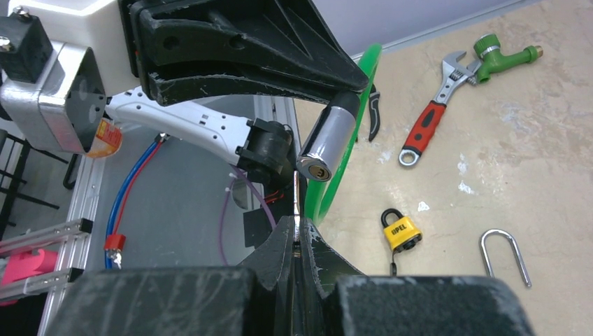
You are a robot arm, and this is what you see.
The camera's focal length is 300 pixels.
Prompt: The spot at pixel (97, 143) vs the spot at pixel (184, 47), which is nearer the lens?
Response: the spot at pixel (184, 47)

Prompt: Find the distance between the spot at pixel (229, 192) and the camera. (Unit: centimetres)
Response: 59.5cm

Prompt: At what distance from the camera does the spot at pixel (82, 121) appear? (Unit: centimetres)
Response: 14.3cm

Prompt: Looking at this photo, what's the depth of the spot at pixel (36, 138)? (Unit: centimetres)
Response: 13.9cm

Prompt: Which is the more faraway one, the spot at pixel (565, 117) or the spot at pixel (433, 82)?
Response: the spot at pixel (433, 82)

